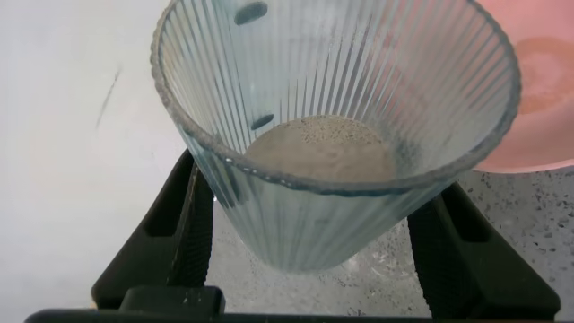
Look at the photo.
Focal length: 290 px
- the spot at (x=314, y=301) z distance from camera: 0.341 metres.
- the spot at (x=549, y=301) z distance from camera: 0.063 metres.
- the spot at (x=162, y=132) z distance from camera: 0.358 metres.
